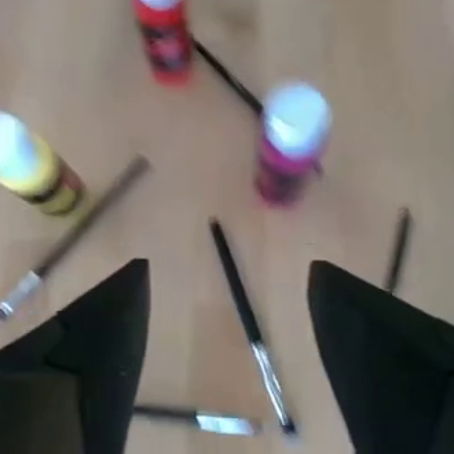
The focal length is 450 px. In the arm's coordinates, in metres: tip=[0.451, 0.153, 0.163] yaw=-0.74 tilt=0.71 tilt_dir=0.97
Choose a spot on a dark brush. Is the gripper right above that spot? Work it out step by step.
Dark brush: pixel (245, 319)
Where the gripper would land: (241, 328)
Error right in the image ~ 0.003 m
Error up in the image ~ 0.006 m
Image right, in the arm's axes = (cos(yaw), sin(yaw)) = (cos(-0.74), sin(-0.74)) = (0.738, -0.674)
Image up, in the arm's axes = (-sin(yaw), cos(yaw)) = (0.674, 0.738)
Move = error right * image right + error up * image up = 0.003 * (0.738, -0.674) + 0.006 * (0.674, 0.738) = (0.006, 0.002) m
Goal = tip + move = (0.451, 0.153) + (0.006, 0.002) = (0.457, 0.155) m
Length of the move = sqrt(0.006**2 + 0.002**2) = 0.006 m
Lined up (within 0.02 m)? 0.006 < 0.02, so yes
